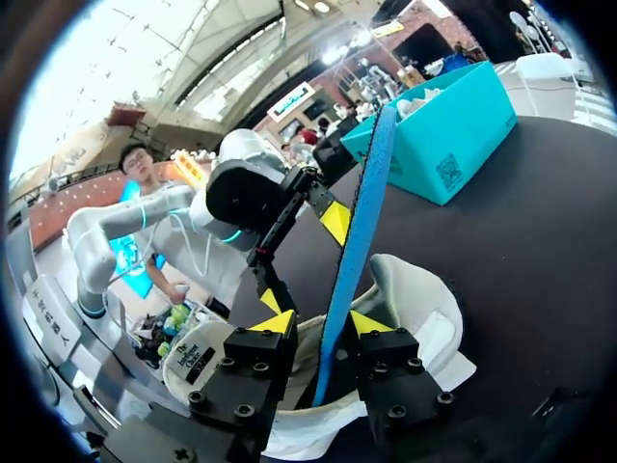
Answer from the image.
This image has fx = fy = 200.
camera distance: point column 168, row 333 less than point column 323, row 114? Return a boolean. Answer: true
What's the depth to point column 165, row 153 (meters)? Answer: It's 4.39 m away.
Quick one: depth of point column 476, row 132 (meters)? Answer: Depth: 0.22 m.
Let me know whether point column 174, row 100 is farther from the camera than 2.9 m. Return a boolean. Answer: true
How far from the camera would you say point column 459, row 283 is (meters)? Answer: Close to 0.17 m.
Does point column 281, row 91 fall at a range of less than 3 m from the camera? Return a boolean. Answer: false
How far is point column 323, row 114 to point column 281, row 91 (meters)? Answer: 1.78 m
